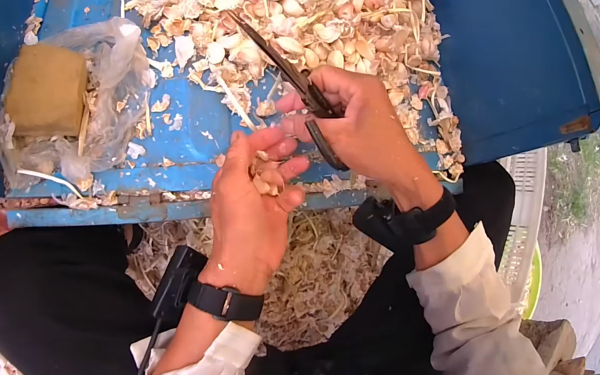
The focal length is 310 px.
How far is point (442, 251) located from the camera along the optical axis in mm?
267

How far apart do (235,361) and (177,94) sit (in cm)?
27.2

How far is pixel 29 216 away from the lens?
0.797ft

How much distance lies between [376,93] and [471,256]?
0.17 metres

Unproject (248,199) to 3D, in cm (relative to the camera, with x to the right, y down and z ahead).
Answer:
(-3.8, 0.9, 22.8)

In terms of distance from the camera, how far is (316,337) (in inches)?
22.91

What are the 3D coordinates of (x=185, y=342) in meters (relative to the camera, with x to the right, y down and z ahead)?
(-0.083, 0.123, 0.211)

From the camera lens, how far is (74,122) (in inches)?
9.40

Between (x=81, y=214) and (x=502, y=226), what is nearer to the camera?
(x=81, y=214)

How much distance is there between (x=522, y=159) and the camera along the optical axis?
77.0 cm

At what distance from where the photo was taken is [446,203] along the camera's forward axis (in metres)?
0.26

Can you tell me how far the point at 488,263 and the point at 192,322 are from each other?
28.3cm

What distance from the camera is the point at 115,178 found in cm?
28.0

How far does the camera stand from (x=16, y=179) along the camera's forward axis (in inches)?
8.95

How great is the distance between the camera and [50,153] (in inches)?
9.85

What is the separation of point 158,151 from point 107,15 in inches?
7.75

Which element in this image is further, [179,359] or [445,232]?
[445,232]

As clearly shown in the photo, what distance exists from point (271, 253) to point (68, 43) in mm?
314

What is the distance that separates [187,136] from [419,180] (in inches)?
9.06

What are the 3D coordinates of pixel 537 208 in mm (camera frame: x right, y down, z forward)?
(675, 76, 694)

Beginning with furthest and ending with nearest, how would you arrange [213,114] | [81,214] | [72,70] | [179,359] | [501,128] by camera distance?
[501,128]
[213,114]
[81,214]
[72,70]
[179,359]

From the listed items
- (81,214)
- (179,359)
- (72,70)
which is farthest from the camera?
(81,214)
